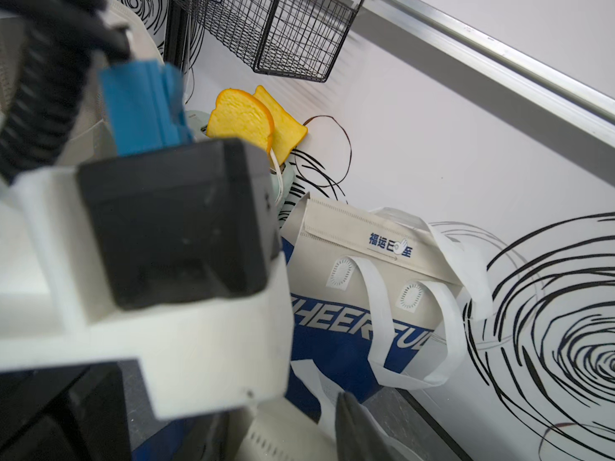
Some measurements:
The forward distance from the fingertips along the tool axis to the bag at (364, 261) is 16 cm.
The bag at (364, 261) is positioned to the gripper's right.
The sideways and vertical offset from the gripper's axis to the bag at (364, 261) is 7 cm right and 4 cm down.
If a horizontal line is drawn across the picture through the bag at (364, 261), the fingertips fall below it.
